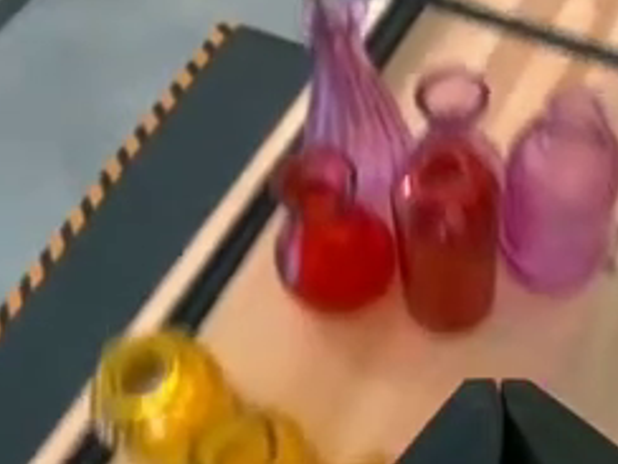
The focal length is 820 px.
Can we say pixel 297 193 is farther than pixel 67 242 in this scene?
No

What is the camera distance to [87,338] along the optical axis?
59.56 inches

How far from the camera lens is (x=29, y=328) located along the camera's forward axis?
1549 millimetres

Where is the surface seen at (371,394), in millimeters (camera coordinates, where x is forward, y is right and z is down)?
(447, 35, 89)

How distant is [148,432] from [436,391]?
0.157 meters

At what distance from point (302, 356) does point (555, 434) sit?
0.387m

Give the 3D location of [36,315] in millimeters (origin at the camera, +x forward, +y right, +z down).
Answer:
(1560, -483, 153)

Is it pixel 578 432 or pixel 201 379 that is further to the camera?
pixel 201 379

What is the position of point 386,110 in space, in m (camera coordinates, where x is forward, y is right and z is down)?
(0.445, 0.043, -0.065)

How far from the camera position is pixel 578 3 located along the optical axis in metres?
0.632

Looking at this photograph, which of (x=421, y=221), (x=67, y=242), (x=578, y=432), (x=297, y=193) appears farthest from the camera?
(x=67, y=242)

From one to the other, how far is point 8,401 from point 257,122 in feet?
2.283

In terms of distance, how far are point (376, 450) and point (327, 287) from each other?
0.297 ft

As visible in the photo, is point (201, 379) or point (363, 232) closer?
point (201, 379)

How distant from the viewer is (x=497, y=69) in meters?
0.610

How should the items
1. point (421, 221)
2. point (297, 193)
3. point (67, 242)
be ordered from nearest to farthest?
1. point (421, 221)
2. point (297, 193)
3. point (67, 242)

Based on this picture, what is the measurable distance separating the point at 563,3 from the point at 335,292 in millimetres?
338

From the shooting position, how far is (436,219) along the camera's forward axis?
368 mm

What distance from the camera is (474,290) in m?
0.421

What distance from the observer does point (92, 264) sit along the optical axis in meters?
1.597

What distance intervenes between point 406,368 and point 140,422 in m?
0.152

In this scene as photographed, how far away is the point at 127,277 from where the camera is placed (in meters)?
1.568

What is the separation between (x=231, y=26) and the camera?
6.187 feet
